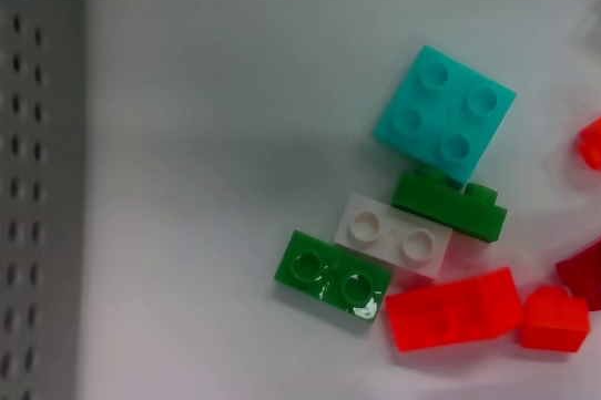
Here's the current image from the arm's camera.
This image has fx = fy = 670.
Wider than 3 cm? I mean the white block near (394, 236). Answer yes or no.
no

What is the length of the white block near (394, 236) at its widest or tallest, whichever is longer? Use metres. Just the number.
0.030

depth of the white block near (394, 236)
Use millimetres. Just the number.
189

